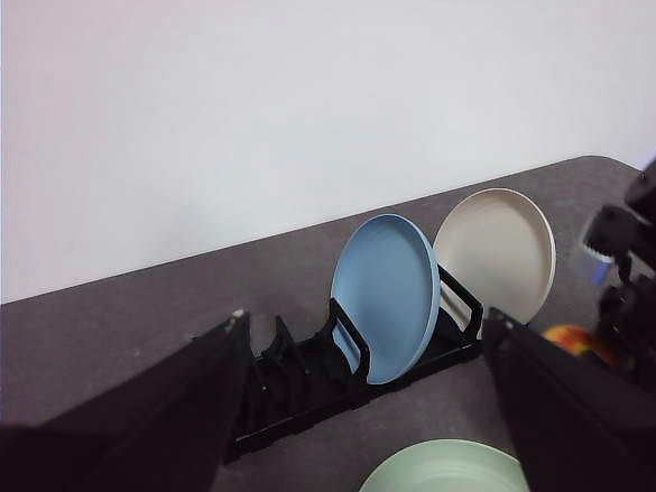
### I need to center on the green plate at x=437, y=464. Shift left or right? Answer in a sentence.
To reach the green plate at x=437, y=464, the hand has to go right.

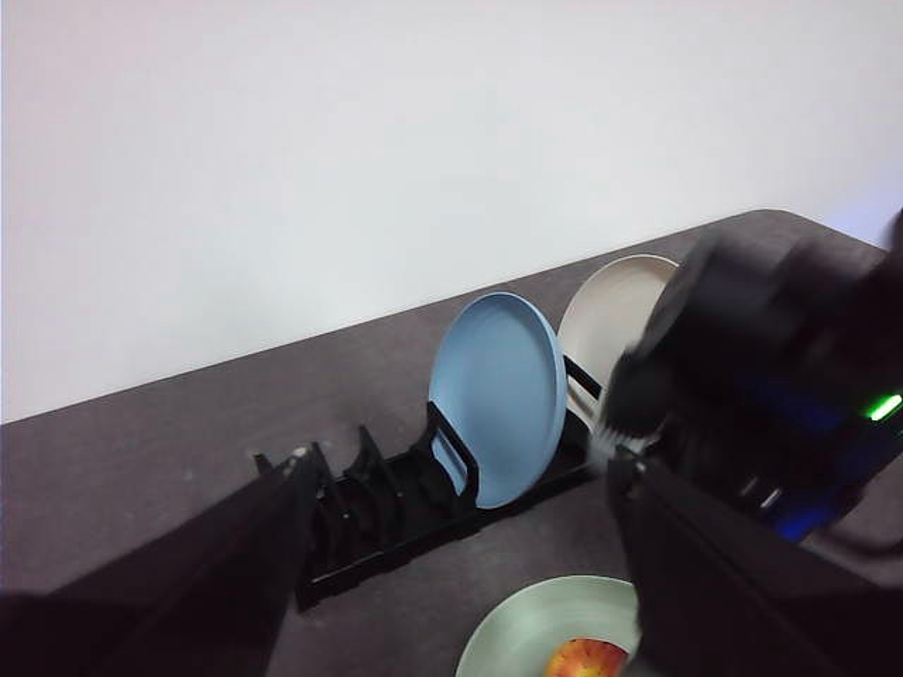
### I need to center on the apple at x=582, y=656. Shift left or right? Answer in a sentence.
To reach the apple at x=582, y=656, the hand has to go right.

